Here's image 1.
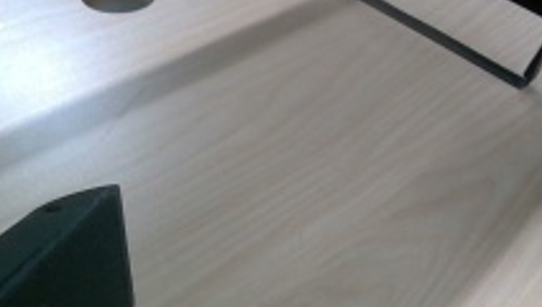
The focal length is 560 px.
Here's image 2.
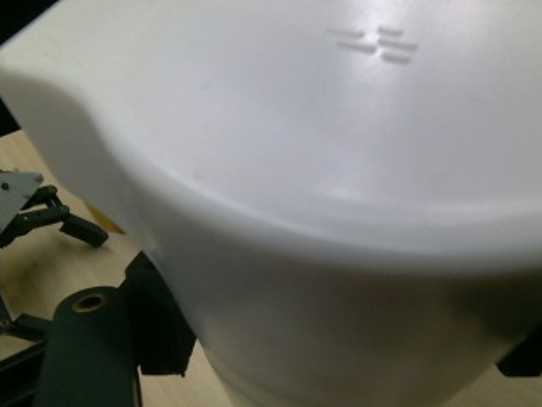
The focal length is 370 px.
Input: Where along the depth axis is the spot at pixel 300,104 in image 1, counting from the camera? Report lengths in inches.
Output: 11.7 inches
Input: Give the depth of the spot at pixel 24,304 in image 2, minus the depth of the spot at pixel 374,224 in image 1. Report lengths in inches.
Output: 3.4 inches
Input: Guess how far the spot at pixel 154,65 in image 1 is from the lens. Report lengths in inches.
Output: 12.3 inches
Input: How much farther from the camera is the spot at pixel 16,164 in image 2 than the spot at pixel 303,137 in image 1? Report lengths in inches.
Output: 6.8 inches
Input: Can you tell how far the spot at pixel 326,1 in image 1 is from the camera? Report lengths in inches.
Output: 14.8 inches
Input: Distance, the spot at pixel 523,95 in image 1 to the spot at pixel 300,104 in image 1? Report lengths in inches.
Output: 5.2 inches
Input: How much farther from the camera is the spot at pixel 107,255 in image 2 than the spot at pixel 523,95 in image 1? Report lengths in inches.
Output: 1.9 inches
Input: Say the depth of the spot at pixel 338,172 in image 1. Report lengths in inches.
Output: 10.3 inches
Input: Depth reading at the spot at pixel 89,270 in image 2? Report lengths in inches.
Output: 13.7 inches
